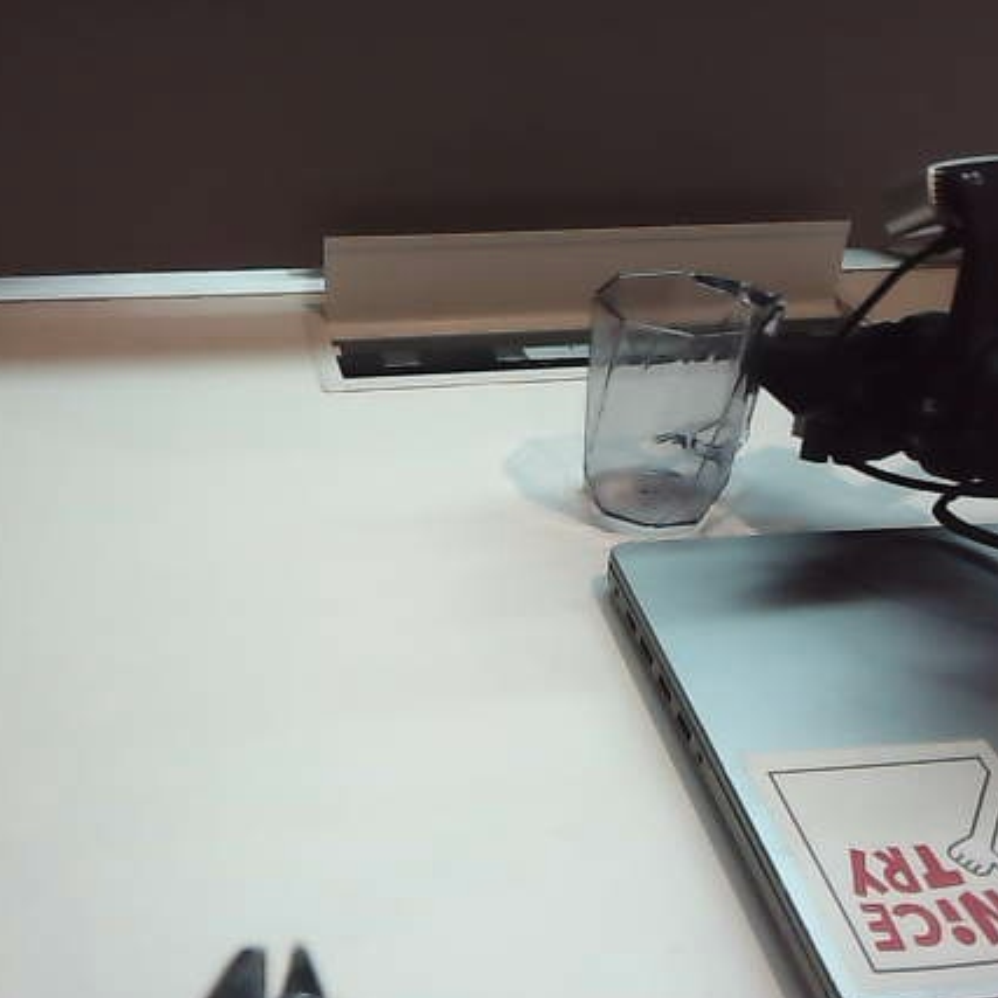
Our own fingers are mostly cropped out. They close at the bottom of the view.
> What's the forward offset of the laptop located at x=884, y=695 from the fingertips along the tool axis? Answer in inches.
Approx. 10.2 in.
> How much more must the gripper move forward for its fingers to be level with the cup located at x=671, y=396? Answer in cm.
Approx. 38.5 cm.
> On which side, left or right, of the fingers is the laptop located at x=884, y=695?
Right.
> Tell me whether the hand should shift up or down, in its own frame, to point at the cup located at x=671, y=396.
Down.
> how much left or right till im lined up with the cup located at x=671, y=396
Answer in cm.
Right 13.6 cm.
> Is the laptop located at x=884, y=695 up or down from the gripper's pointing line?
Down.
